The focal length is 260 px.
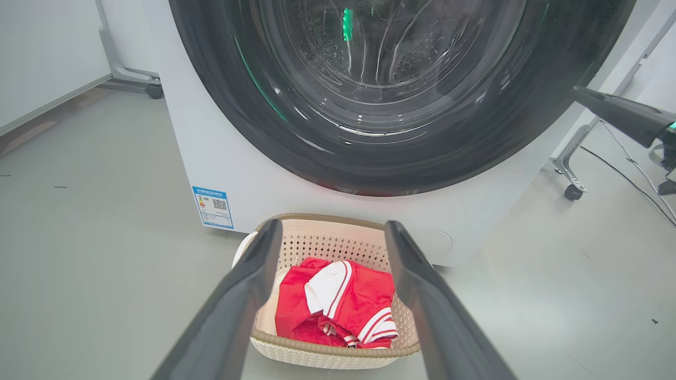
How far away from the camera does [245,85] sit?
339mm

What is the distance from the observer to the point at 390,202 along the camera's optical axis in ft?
1.52

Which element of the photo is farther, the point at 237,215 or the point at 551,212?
the point at 551,212

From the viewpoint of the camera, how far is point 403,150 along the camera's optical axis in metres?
0.37

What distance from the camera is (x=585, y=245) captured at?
73.5cm

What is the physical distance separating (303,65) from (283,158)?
13.3cm

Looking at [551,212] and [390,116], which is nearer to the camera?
[390,116]

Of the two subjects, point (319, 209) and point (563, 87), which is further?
point (319, 209)

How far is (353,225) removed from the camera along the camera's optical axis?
1.524 ft

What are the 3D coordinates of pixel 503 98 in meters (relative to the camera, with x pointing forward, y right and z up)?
(0.310, 0.201, 0.128)

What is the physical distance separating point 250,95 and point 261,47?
0.06 meters

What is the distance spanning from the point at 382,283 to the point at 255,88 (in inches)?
13.68

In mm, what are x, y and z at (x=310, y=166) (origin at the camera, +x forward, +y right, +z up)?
(402, -45, 57)

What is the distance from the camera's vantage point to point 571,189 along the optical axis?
89.3 cm

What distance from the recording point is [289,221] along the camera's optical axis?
1.487 ft

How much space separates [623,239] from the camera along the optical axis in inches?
31.14

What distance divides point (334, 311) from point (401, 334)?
0.370 feet
